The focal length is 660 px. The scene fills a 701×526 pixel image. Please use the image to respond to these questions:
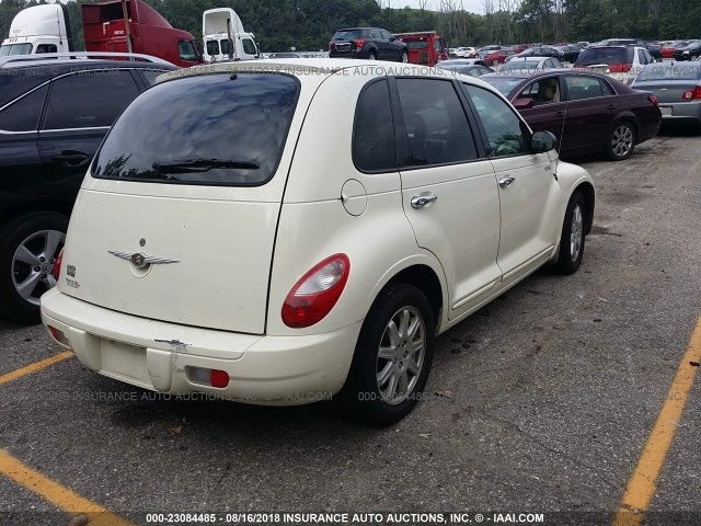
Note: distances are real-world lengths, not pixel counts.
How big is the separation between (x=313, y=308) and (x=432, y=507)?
942 millimetres

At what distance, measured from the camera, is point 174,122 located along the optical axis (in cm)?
325

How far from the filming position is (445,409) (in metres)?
3.45

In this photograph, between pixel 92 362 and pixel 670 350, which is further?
pixel 670 350

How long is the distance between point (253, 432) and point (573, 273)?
3495 mm

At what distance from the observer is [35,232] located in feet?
15.1

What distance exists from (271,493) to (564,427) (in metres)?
1.47

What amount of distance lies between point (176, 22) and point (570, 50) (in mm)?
32005

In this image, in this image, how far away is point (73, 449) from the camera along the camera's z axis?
123 inches

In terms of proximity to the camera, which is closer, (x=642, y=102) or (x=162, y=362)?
(x=162, y=362)

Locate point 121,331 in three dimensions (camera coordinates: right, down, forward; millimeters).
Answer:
(-1009, 301, 2893)

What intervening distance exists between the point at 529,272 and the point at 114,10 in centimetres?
1844

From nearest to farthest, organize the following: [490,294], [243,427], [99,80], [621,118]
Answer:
[243,427]
[490,294]
[99,80]
[621,118]

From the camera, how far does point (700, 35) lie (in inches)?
2625

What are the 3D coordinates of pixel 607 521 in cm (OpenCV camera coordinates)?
(101, 102, 259)

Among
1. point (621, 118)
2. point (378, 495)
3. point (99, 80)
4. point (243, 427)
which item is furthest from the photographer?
point (621, 118)

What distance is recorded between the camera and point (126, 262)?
9.84 feet

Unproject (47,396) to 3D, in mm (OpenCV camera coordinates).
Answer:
(-1691, 743, 3674)

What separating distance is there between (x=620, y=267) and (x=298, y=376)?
4.07 m

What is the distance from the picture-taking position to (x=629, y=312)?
4754 millimetres

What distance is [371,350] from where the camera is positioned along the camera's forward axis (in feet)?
9.77

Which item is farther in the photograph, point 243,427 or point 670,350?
point 670,350

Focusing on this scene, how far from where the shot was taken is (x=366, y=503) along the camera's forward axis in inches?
106
